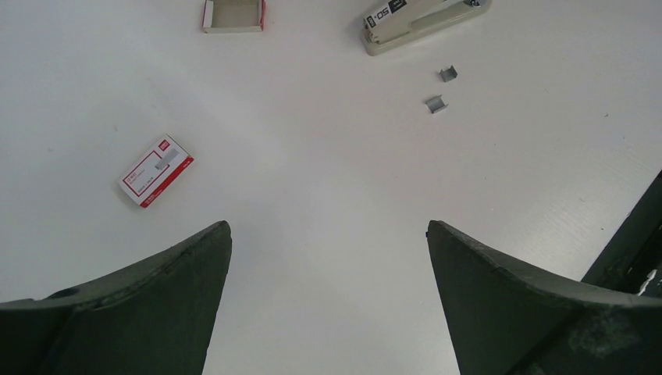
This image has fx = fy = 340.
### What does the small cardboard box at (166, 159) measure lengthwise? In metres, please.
0.068

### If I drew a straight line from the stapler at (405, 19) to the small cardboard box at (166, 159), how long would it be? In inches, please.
11.0

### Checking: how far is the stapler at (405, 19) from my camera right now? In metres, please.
0.341

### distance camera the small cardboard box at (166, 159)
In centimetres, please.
33.5

